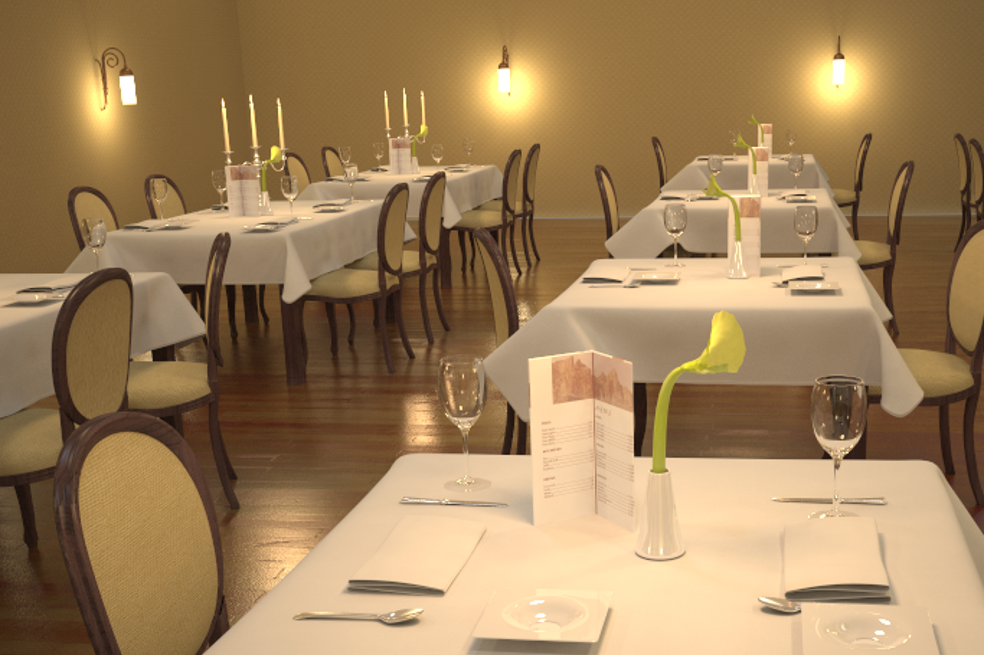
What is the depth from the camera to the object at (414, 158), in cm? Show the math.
Edge pixels: (424, 125), (412, 172)
True size across the line of sight ≈ 37.5 cm
Size in pixels = √((424 − 412)² + (172 − 125)²) = 49 px
Focal length ≈ 1280 px
Depth = focal length × true size ÷ size in pixels = 1280 × 37.5 ÷ 49 = 979.6 cm
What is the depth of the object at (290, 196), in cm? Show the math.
Edge pixels: (288, 174), (293, 219)
True size across the line of sight ≈ 24.0 cm
Size in pixels = √((293 − 288)² + (219 − 174)²) = 45 px
Depth = focal length × true size ÷ size in pixels = 1280 × 24.0 ÷ 45 = 682.7 cm
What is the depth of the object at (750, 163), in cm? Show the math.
Edge pixels: (743, 136), (760, 196)
True size across the line of sight ≈ 35.9 cm
Size in pixels = √((760 − 743)² + (196 − 136)²) = 62 px
Depth = focal length × true size ÷ size in pixels = 1280 × 35.9 ÷ 62 = 741.2 cm
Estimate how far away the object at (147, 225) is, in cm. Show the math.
Edge pixels: (122, 227), (179, 224)
True size across the line of sight ≈ 29.5 cm
Size in pixels = √((179 − 122)² + (227 − 224)²) = 57 px
Depth = focal length × true size ÷ size in pixels = 1280 × 29.5 ÷ 57 = 662.5 cm
